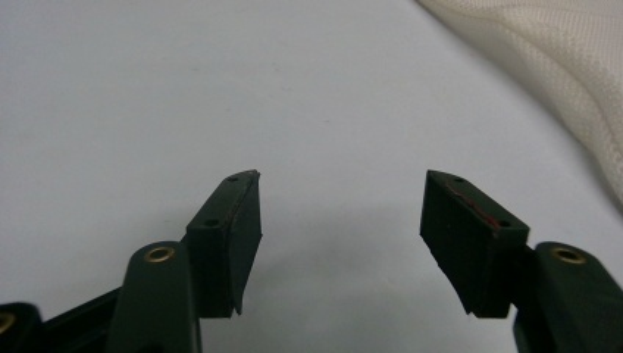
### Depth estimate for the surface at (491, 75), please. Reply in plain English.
The camera's distance to the surface at (491, 75) comes out to 228 mm.

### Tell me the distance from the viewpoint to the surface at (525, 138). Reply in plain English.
The surface at (525, 138) sits 190 mm from the camera.

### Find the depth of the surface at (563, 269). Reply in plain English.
As far as I can tell, the surface at (563, 269) is 61 mm from the camera.

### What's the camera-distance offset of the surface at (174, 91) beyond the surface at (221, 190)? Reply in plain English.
The surface at (174, 91) is farther from the camera than the surface at (221, 190) by 83 mm.

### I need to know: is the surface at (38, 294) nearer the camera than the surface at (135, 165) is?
yes

